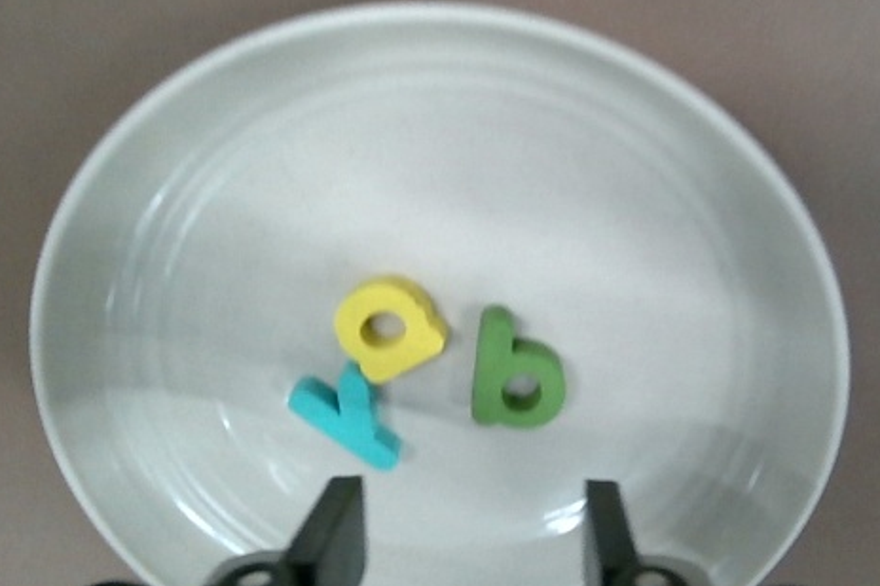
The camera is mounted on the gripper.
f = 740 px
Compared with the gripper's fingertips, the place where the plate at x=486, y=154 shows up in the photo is higher.
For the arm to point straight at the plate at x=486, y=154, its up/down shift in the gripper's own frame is 8.1 centimeters up.
